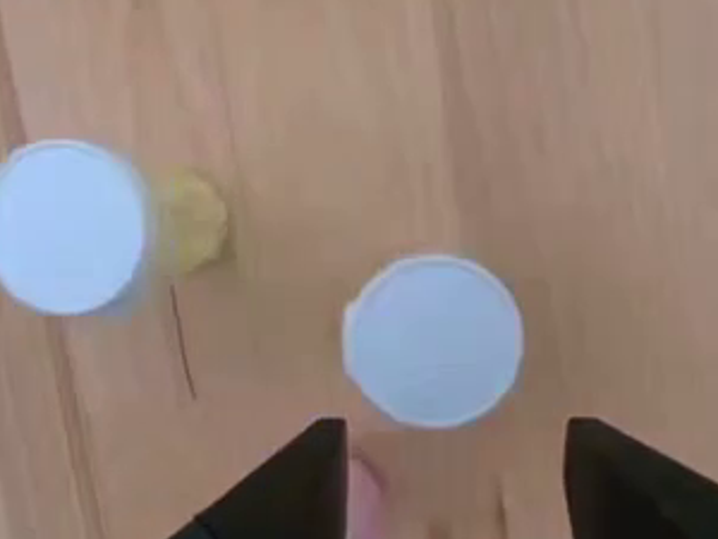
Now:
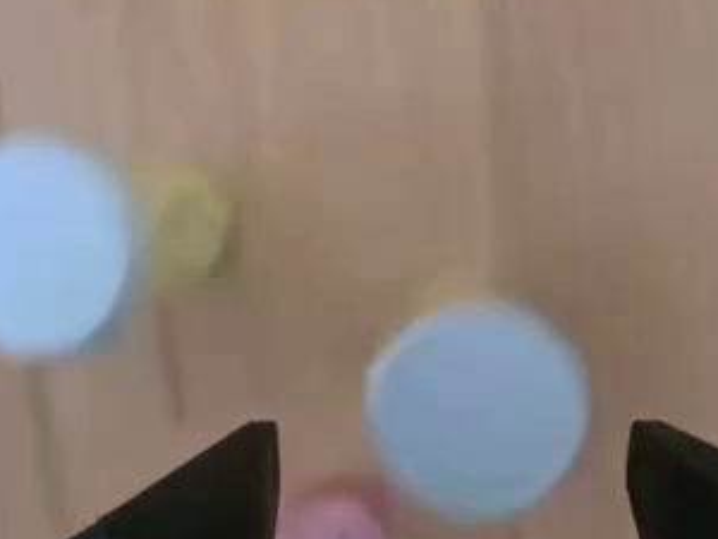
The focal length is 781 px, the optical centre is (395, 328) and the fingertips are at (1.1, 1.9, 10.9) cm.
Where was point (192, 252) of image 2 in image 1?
[196, 243]
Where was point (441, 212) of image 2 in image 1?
[410, 203]
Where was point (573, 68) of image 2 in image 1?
[517, 72]
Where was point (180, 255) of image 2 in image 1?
[186, 245]
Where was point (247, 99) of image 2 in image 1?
[237, 114]
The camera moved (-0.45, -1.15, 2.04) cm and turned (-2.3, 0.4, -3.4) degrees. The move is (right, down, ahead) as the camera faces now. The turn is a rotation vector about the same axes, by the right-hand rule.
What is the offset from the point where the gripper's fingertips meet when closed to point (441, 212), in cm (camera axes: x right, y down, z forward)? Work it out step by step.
In image 1: (410, 203)
Lens distortion: small
Without the rotation = (410, 203) rotated by (2.3, -0.4, 3.4) degrees = (413, 172)
Shift in y = 172 − 212 = -40 px
Pixels from centre = 172 − 328 = -156 px
Depth = (focal length × move down − pixels from centre × move ahead) / shift = (781 × (-1.15) − (-156) × 2.04) / (-40) = (-898.15 − (-318.24)) / (-40) = -579.91 / (-40) = 14.5 cm
Right of the camera = (x − centre x) × depth / focal length = (441 − 395) × 14.5 / 781 = 0.9 cm
Down from the camera = (y − centre y) × depth / focal length = (212 − 328) × 14.5 / 781 = -2.2 cm
Offset = (right, down, depth) − fingertips = (0.9, -2.2, 14.5) − (1.1, 1.9, 10.9) = (-0.2, -4.1, 3.6) cm
Between the fingers? no
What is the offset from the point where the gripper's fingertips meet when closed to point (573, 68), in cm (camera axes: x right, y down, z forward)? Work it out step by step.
In image 1: (517, 72)
Lens distortion: small
Without the rotation = (517, 72) rotated by (2.3, -0.4, 3.4) degrees = (529, 45)
Shift in x = 529 − 573 = -44 px
Pixels from centre = 529 − 395 = 134 px
Depth = (focal length × move right − pixels from centre × move ahead) / shift = (781 × (-0.45) − 134 × 2.04) / (-44) = (-351.45 − 273.36) / (-44) = -624.81 / (-44) = 14.2 cm
Right of the camera = (x − centre x) × depth / focal length = (573 − 395) × 14.2 / 781 = 3.2 cm
Down from the camera = (y − centre y) × depth / focal length = (68 − 328) × 14.2 / 781 = -4.7 cm
Offset = (right, down, depth) − fingertips = (3.2, -4.7, 14.2) − (1.1, 1.9, 10.9) = (2.1, -6.6, 3.3) cm
Between the fingers? no
